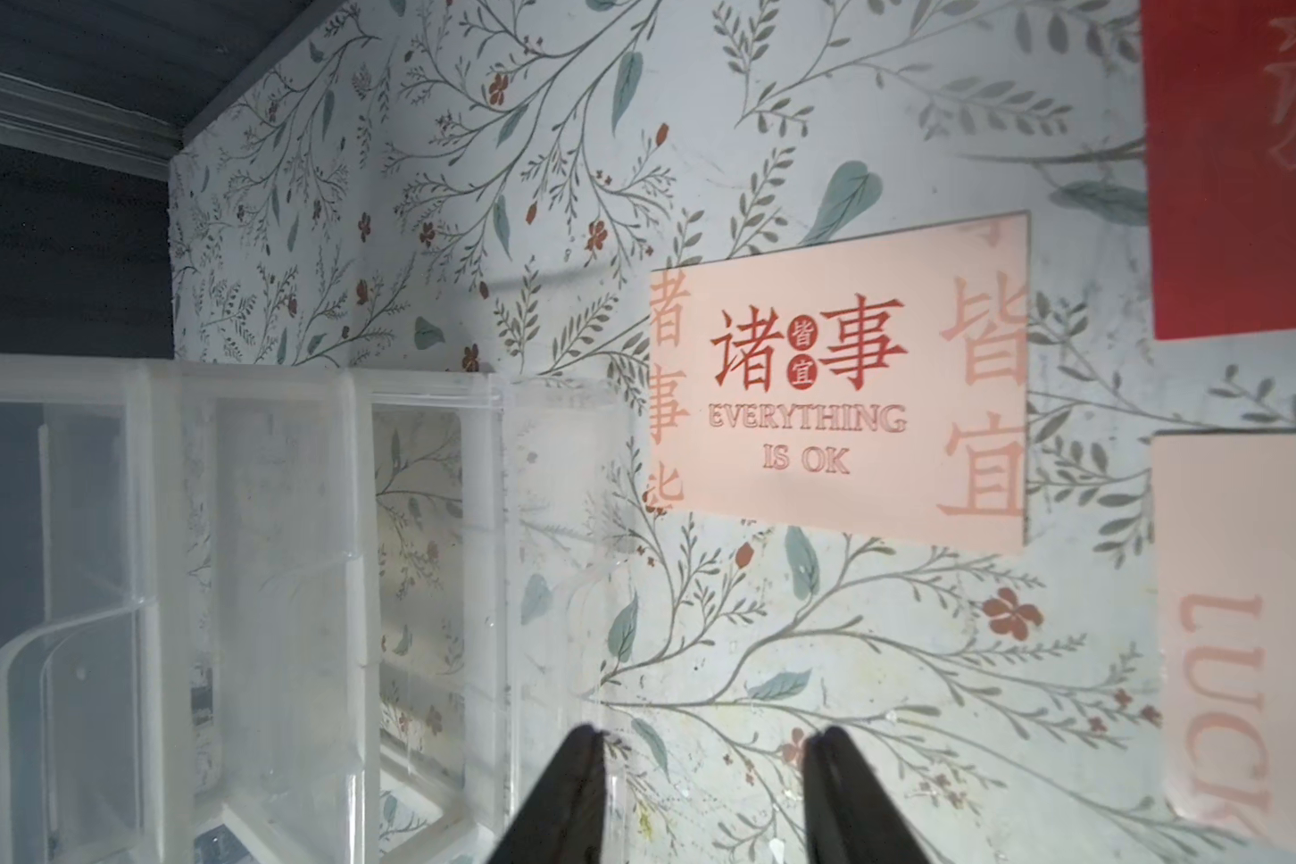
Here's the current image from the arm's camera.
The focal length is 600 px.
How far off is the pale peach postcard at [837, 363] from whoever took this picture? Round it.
It's roughly 21 centimetres from the lens.

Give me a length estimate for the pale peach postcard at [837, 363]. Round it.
Looks like 14 centimetres.

